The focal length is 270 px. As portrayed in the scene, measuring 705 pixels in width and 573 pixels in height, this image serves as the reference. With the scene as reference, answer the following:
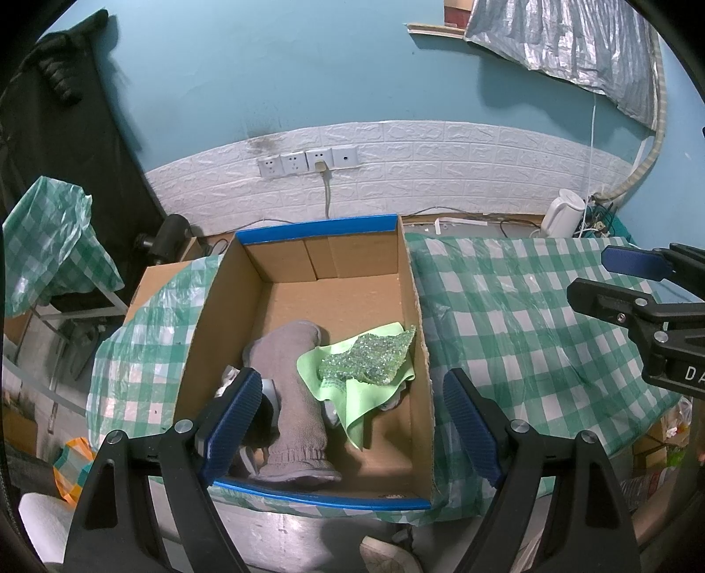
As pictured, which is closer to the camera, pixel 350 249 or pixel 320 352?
pixel 320 352

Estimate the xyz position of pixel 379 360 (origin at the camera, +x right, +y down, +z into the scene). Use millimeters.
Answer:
(26, 56, 237)

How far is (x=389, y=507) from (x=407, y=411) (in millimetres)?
150

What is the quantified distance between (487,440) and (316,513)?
265mm

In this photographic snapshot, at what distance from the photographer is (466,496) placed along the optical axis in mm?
208

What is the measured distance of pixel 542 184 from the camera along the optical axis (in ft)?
2.651

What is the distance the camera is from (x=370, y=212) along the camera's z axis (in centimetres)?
98.5

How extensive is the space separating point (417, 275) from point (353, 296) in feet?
0.325

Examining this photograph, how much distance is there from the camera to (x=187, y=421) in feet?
0.232

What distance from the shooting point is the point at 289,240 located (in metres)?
0.352

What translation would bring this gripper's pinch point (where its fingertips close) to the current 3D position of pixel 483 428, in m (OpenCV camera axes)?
(0.042, 0.007, -0.060)

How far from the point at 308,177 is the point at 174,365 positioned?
0.737 metres

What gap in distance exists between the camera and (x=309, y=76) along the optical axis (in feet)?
1.872

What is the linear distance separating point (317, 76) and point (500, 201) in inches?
31.62

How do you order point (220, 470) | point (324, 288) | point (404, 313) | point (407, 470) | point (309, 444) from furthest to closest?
point (324, 288) → point (404, 313) → point (407, 470) → point (309, 444) → point (220, 470)

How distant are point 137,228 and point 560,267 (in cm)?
127.2

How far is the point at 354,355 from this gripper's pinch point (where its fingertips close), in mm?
137

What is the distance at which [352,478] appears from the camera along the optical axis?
24.5 cm

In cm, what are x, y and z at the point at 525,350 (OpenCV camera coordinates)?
(24.3, 7.4, 31.4)

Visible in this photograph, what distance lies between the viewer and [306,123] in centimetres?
69.9

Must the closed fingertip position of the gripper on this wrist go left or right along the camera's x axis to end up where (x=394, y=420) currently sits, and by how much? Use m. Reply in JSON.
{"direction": "right", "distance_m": 0.049}

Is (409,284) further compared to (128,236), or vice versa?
(128,236)

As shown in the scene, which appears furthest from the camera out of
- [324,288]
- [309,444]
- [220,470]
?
[324,288]

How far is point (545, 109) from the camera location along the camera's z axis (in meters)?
0.556

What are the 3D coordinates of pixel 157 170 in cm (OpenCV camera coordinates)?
(-74.5, -48.6, 75.9)

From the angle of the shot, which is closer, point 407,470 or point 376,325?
point 407,470

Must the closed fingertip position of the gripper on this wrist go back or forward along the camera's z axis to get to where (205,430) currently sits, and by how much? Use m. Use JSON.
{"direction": "back", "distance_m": 0.063}
